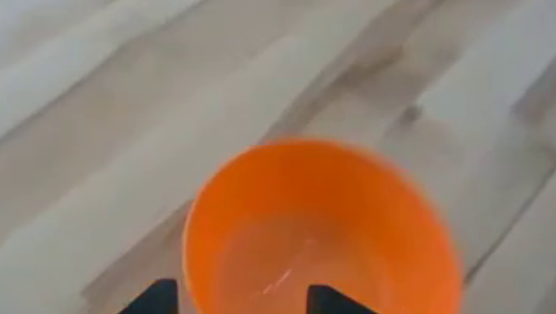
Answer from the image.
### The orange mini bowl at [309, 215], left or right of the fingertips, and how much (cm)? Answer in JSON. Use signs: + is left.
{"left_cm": -4.6}

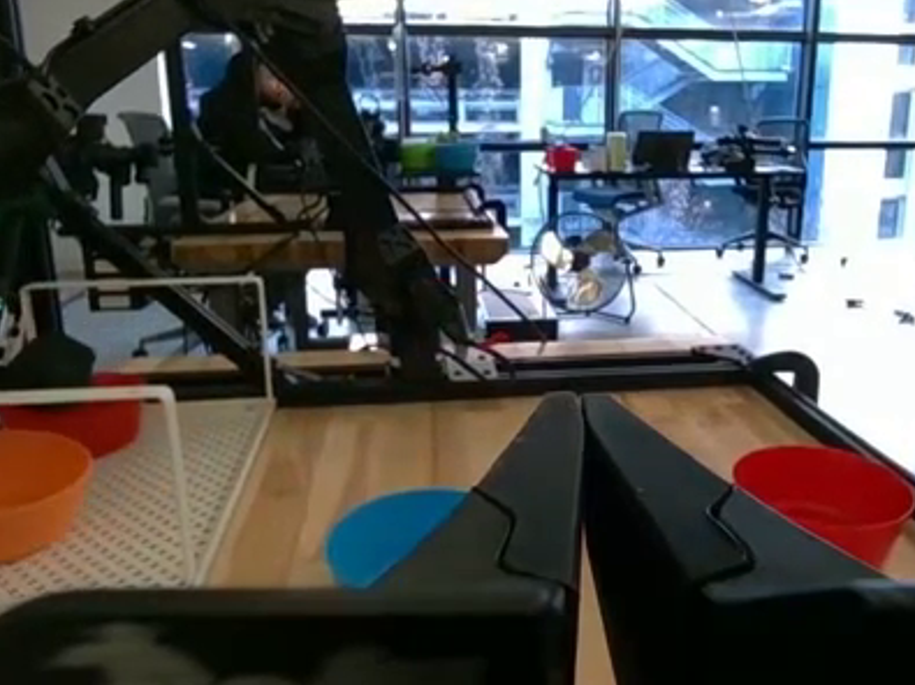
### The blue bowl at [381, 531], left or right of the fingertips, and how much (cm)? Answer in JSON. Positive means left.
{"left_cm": 10.3}

